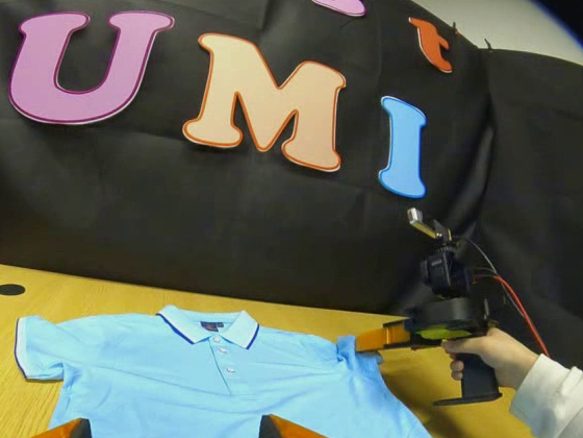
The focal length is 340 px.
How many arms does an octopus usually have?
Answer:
An octopus usually has eight arms.
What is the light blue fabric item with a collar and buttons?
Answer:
It is a short-sleeved polo shirt.
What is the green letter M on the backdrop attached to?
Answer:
The M is peach with an orange edge, not green; it's on black material.
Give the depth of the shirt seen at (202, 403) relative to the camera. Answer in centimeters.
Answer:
approx. 27.8 centimeters
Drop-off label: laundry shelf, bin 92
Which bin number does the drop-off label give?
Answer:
The label gives bin 92.
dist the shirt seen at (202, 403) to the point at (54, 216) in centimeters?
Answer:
approx. 46.5 centimeters
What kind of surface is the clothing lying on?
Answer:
A light wooden tabletop
